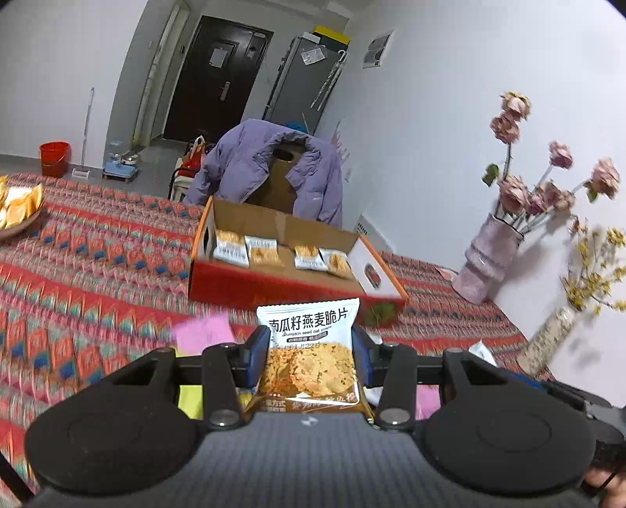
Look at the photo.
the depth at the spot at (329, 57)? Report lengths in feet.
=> 8.0 feet
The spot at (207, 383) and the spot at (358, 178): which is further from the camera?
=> The spot at (358, 178)
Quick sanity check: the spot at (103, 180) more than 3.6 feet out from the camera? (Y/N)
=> Y
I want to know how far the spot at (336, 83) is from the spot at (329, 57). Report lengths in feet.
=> 1.0 feet
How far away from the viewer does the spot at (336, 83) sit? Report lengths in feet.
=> 8.5 feet
